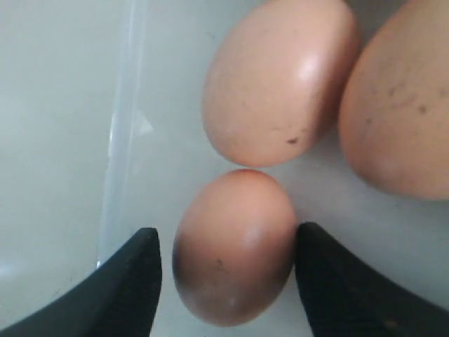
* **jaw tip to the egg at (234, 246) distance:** 2.3 centimetres
